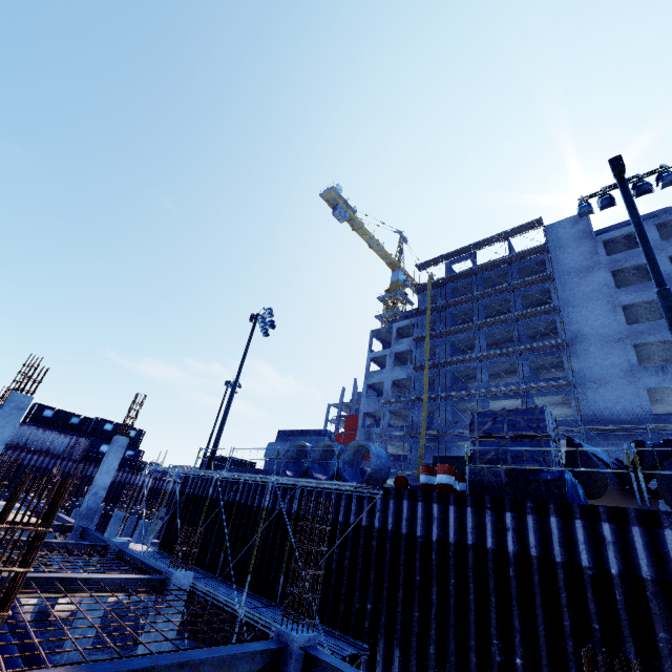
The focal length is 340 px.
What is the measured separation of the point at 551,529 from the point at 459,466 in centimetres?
2187

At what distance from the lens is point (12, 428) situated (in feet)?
36.2

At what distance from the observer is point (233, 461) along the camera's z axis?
1287 inches

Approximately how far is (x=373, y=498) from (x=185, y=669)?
7.37 m

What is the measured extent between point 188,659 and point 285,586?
8408 mm

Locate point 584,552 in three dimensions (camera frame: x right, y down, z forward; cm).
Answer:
(546, 477, 739)

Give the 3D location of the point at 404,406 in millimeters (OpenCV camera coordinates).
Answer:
(8283, 8536, 40469)

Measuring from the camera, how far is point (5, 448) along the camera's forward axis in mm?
31562

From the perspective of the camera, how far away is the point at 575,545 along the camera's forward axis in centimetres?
758

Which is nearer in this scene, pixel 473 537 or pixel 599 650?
pixel 599 650

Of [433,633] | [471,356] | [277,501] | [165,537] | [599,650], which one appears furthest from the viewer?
[471,356]

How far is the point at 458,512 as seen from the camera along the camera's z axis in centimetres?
948

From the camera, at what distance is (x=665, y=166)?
11086mm

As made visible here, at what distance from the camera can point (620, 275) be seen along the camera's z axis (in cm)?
3331

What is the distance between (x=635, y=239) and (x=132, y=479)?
5997cm

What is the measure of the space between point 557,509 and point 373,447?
6.32m

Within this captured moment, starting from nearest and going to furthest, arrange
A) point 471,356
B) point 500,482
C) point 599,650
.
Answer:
point 599,650 → point 500,482 → point 471,356

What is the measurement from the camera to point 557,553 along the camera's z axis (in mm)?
7672

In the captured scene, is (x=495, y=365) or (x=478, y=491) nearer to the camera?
(x=478, y=491)

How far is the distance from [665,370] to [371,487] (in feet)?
96.4

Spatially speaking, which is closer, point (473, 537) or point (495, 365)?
point (473, 537)

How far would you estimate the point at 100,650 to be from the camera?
41.4 ft

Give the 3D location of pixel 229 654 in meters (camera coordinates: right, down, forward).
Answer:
(-1.69, 5.05, 5.32)
